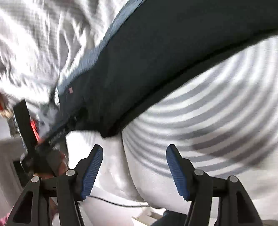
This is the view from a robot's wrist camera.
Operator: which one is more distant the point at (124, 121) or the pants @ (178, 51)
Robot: The point at (124, 121).
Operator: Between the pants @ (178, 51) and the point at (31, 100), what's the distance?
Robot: 35.8 in.
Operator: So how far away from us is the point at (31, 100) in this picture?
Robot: 24.9 in.
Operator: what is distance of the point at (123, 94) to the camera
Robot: 8.4 in.
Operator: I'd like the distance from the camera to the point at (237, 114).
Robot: 4.0 in.
